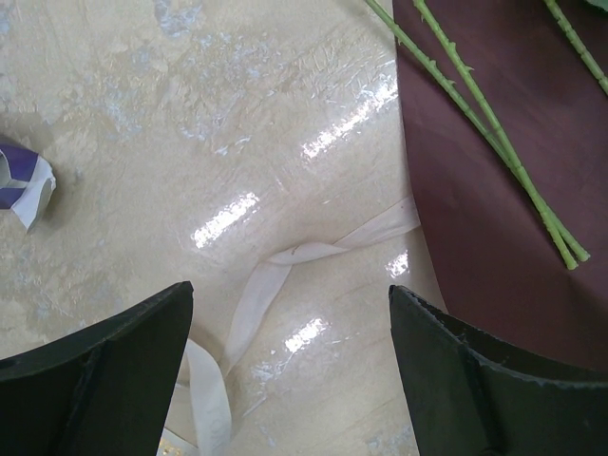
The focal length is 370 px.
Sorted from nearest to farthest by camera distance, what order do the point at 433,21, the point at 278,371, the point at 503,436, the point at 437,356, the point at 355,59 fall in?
1. the point at 503,436
2. the point at 437,356
3. the point at 433,21
4. the point at 355,59
5. the point at 278,371

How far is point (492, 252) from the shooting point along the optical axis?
268 mm

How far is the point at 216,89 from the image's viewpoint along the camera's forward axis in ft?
0.868

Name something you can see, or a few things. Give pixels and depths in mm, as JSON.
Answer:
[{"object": "small purple-and-white scrap", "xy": [23, 180], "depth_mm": 257}, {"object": "loose beige ribbon", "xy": [258, 291], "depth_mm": 278}]

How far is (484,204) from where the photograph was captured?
0.267 m

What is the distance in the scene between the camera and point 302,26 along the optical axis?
260 millimetres

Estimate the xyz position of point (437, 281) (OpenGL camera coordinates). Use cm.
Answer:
(9.5, -3.8, -27.5)

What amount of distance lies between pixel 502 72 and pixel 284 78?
0.155 metres

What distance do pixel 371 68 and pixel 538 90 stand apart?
0.393ft

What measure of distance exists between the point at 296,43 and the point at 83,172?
0.599ft

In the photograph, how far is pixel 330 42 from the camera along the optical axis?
261 mm

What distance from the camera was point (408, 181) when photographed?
0.883 ft

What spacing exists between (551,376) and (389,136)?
0.739 ft

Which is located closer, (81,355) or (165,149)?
(81,355)

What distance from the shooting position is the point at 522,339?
10.65 inches

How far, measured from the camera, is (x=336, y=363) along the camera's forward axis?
0.283 meters

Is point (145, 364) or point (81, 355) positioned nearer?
point (81, 355)

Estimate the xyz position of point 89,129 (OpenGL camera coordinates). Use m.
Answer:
(-0.161, 0.074, -0.268)
